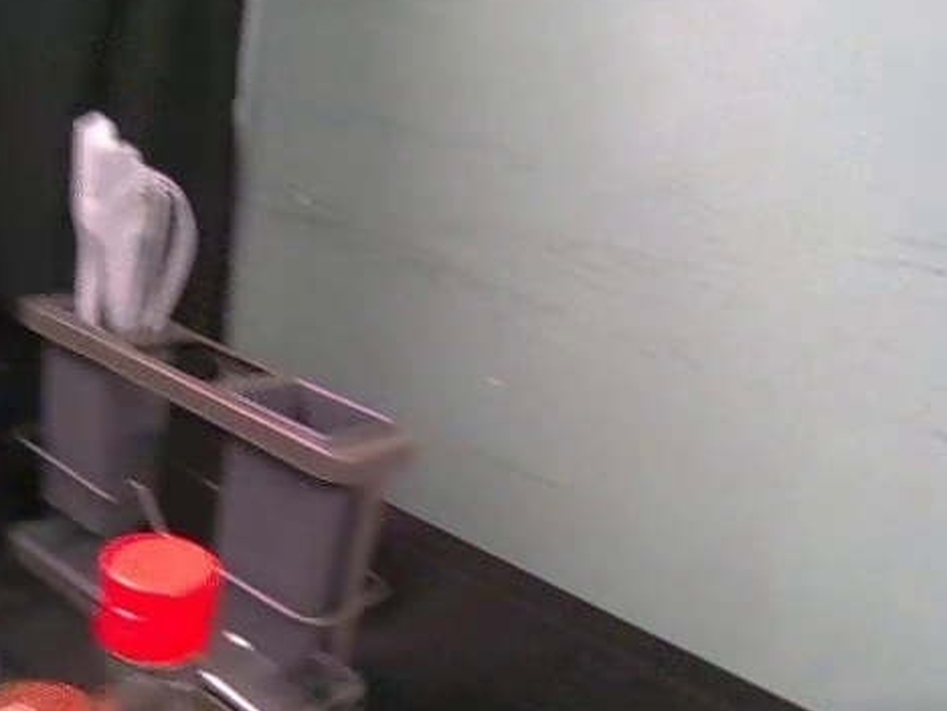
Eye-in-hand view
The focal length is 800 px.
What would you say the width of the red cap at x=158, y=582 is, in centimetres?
2.9 centimetres.
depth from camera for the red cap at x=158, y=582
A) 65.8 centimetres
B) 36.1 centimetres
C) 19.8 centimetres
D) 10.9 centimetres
C
